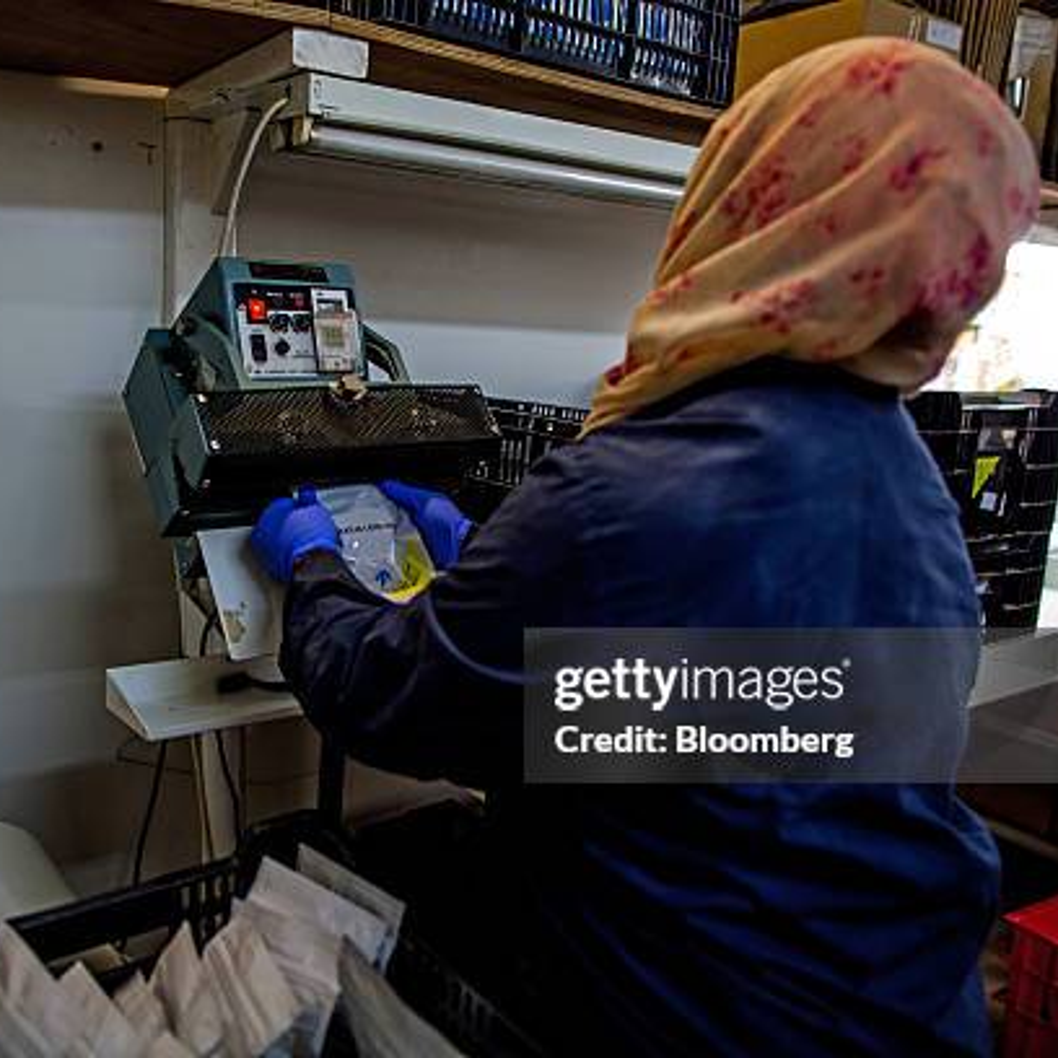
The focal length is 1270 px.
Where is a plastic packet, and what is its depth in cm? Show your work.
Position in the image: (379, 540)
Edges: (335, 486), (418, 592)
Size in pixels = √((418 - 335)² + (592 - 486)²) = 135 px
Physical size ≈ 13.5 cm
Distance = focal length × physical size / size in pixels = 1270 × 13.5 / 135 = 127.0 cm
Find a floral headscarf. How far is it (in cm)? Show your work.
Position in the image: (836, 226)
Edges: (587, 423), (1002, 102)
Size in pixels = √((1002 - 587)² + (423 - 102)²) = 525 px
Physical size ≈ 37.5 cm
Distance = focal length × physical size / size in pixels = 1270 × 37.5 / 525 = 90.7 cm
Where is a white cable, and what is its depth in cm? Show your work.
Position in the image: (239, 182)
Edges: (219, 255), (278, 99)
Size in pixels = √((278 - 219)² + (255 - 99)²) = 167 px
Physical size ≈ 20.1 cm
Distance = focal length × physical size / size in pixels = 1270 × 20.1 / 167 = 152.9 cm
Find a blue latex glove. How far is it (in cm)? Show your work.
Position in the image: (431, 519)
Edges: (390, 481), (457, 558)
Size in pixels = √((457 - 390)² + (558 - 481)²) = 102 px
Physical size ≈ 10.4 cm
Distance = focal length × physical size / size in pixels = 1270 × 10.4 / 102 = 129.5 cm
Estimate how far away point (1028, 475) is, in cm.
183.6
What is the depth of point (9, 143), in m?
1.437
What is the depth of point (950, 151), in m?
0.882
